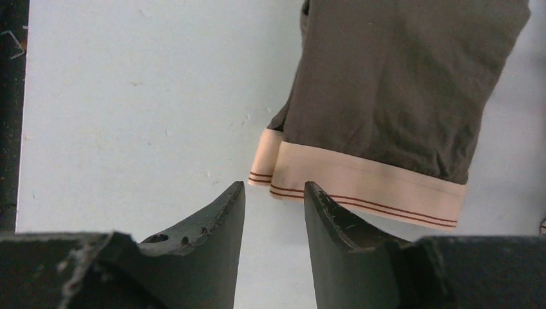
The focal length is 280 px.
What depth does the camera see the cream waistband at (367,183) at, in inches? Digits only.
7.2

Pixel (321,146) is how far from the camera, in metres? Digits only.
0.172

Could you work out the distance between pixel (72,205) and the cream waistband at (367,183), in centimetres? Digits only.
17.5

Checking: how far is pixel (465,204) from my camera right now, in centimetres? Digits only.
22.4

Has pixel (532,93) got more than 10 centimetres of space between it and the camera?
yes

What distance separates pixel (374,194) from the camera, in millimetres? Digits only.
185

